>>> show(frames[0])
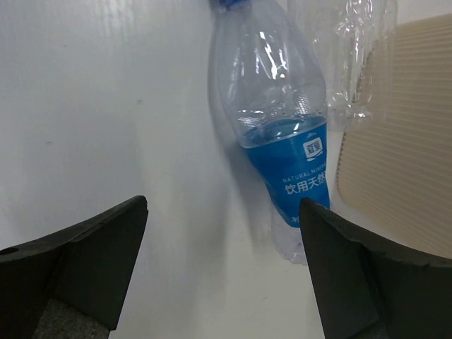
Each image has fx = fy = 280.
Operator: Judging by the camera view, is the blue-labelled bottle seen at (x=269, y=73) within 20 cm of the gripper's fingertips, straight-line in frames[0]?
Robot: yep
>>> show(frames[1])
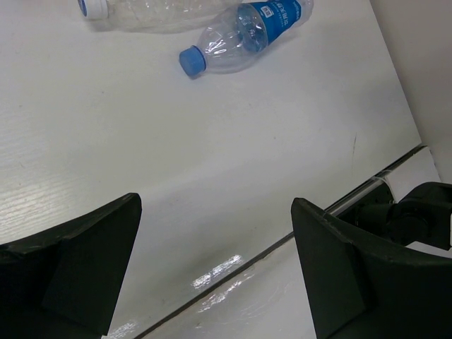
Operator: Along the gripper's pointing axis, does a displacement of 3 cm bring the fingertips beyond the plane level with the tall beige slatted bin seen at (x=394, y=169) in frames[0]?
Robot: nope
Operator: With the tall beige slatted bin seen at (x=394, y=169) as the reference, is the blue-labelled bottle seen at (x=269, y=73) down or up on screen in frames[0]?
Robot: up
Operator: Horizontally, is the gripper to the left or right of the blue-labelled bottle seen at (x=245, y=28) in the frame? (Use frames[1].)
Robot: left
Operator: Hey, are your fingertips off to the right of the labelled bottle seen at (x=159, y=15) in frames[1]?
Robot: yep
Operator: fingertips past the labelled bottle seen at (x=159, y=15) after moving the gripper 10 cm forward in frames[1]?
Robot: nope
